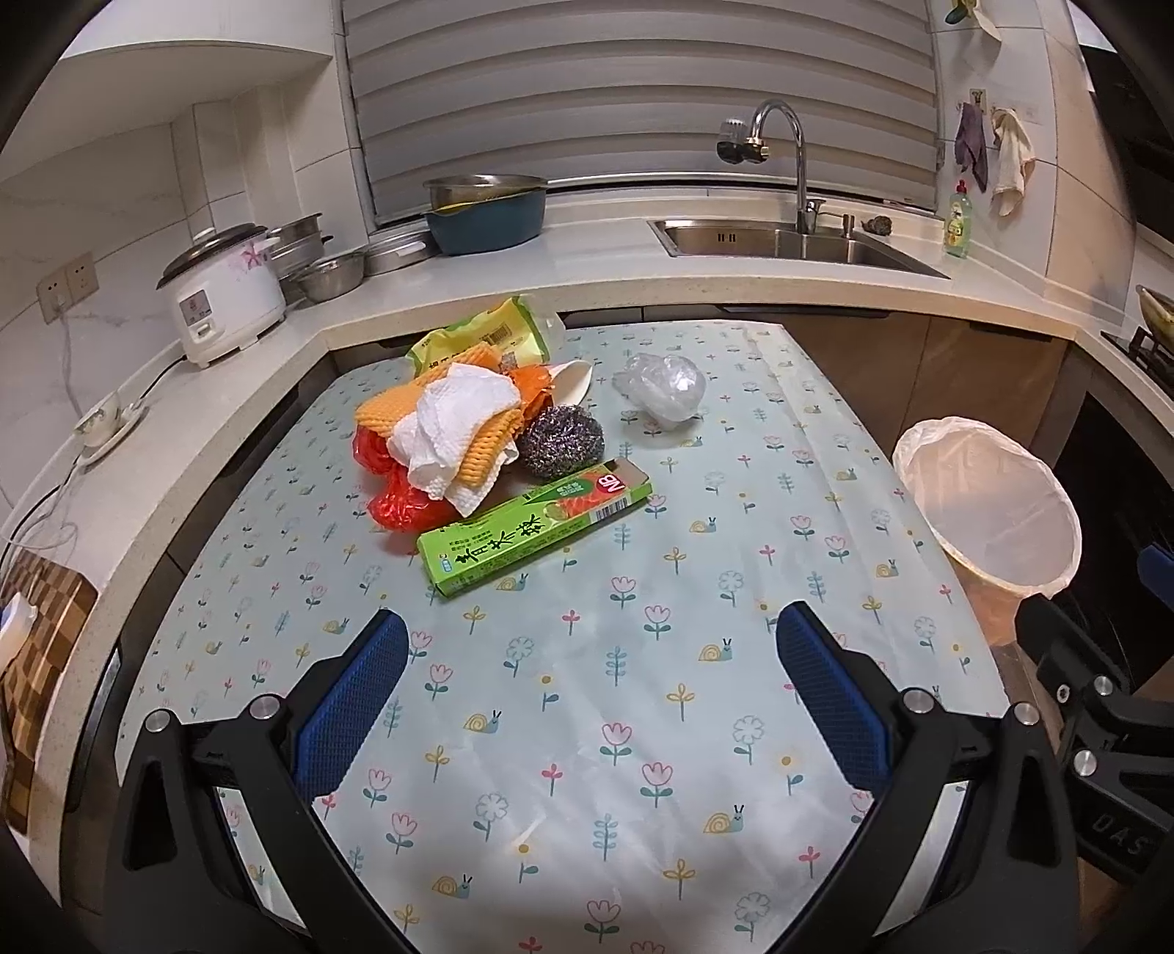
Could you estimate the x, y, z coordinates of the rice cooker relative to the camera? I'd like them in centimeters, and the axes are x right, y down, z forward.
-64.7, -31.5, 54.7
Give me the signed offset of the steel scourer from the camera along each of the axes x right, y down, z forward, in centimeters.
-2.0, -2.6, 35.0
